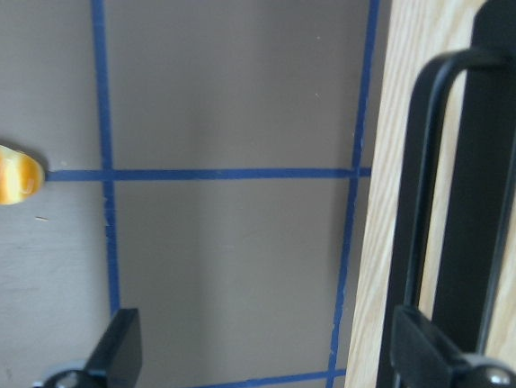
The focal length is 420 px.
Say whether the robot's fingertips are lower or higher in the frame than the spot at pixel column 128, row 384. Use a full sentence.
The robot's fingertips are higher in the frame.
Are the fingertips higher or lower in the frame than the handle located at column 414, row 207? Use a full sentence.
The fingertips are lower in the frame.
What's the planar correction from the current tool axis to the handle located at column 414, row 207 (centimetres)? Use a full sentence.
In gripper coordinates, pointing the fingers straight at the handle located at column 414, row 207 calls for a shift of 5.6 cm to the right and 4.0 cm up.
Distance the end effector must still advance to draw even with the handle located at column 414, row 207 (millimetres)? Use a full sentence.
The approach depth from the fingertips to the handle located at column 414, row 207 is about 10 mm.
